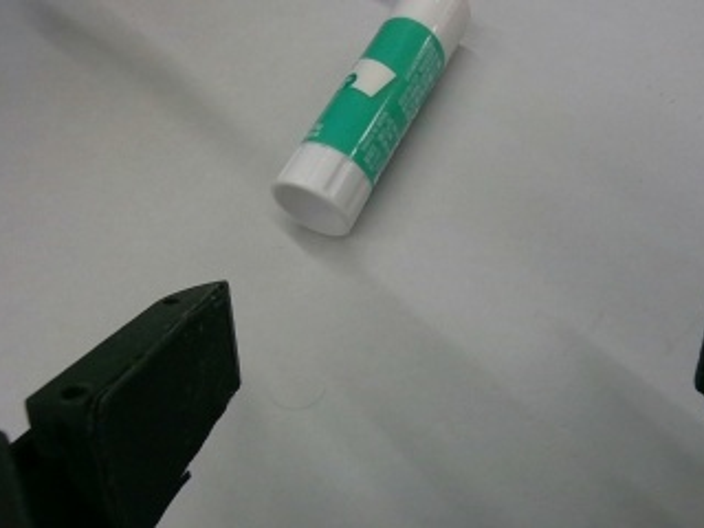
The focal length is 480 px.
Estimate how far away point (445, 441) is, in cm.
11.7
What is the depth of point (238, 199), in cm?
15.6
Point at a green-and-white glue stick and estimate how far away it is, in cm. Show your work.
Pixel: (381, 108)
Opposite edges: (342, 88), (408, 127)
Apparent size = √((408 - 342)² + (127 - 88)²) = 77 px
Physical size ≈ 2.3 cm
Distance from the camera = focal length · physical size / apparent size = 480 · 2.3 / 77 = 14.3 cm
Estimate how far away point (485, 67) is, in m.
0.177
